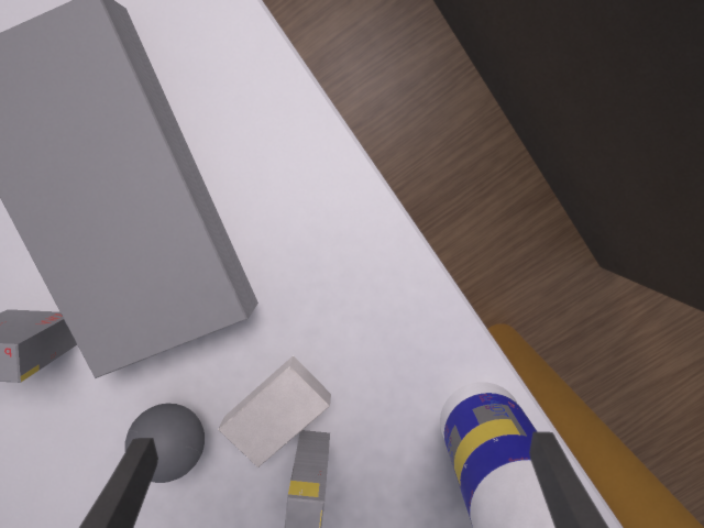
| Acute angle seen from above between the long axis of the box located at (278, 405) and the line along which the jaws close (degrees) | 42 |
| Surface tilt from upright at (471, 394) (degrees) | 1 |
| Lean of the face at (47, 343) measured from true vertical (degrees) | 0 |
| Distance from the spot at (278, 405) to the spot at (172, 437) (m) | 0.06 |
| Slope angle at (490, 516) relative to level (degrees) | 68 |
